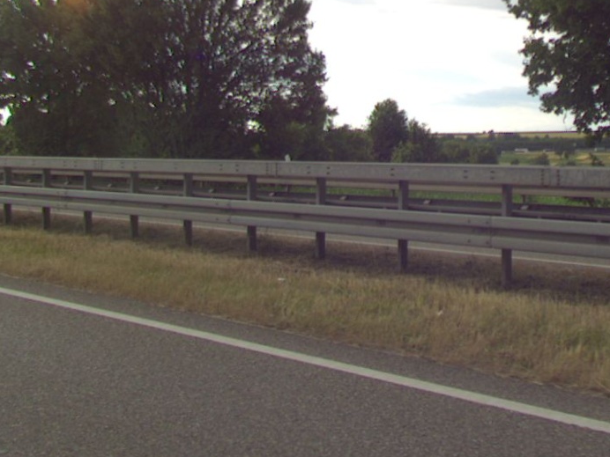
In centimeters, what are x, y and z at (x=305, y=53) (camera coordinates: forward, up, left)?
(3498, 685, -2)

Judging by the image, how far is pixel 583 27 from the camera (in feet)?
71.8

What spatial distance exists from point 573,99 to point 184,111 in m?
15.2

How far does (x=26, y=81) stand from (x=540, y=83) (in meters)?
22.4

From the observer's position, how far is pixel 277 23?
112 feet

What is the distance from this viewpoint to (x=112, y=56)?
31.7m

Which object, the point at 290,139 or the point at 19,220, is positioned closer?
the point at 19,220

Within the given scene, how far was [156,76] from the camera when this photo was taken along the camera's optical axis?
31753 millimetres

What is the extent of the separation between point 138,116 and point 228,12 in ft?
20.1

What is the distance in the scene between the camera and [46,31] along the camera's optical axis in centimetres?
3977

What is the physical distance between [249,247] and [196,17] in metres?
18.9

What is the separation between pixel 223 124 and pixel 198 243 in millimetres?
21018

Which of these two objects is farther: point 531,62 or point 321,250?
point 531,62

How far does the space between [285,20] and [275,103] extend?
2.99 metres

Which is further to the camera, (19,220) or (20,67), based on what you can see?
(20,67)

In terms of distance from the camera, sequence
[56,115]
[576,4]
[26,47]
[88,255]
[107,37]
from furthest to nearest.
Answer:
[56,115] → [26,47] → [107,37] → [576,4] → [88,255]

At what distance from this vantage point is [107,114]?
36.8 metres

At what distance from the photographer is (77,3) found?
35.0 meters

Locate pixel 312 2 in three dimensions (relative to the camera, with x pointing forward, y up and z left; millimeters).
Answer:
(33408, 8493, -295)

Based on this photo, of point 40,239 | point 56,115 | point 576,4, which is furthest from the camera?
point 56,115

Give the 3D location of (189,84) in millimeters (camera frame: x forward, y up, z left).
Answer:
(31823, 5079, 4123)

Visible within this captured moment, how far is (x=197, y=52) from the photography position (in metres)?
29.9

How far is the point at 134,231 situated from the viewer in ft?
47.6
